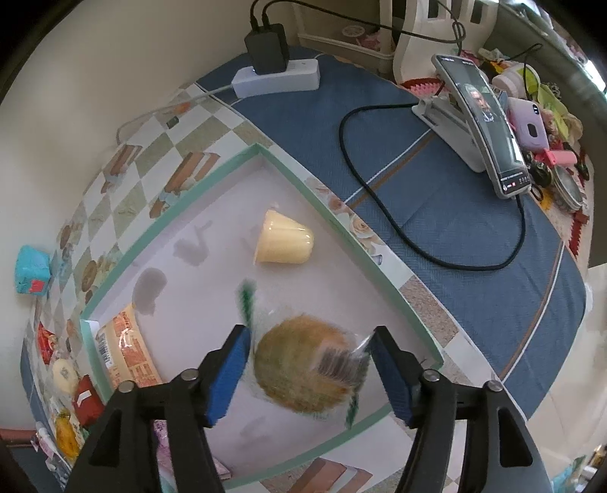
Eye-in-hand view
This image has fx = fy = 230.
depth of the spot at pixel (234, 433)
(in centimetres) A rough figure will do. 16 cm.
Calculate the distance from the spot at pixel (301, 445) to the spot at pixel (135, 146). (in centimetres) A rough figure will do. 45 cm.
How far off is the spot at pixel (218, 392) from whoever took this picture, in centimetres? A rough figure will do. 6 cm.
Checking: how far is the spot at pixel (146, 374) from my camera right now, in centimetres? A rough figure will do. 16 cm.
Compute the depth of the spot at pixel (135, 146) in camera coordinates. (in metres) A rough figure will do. 0.27 m.
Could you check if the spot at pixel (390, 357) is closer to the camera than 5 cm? Nope.
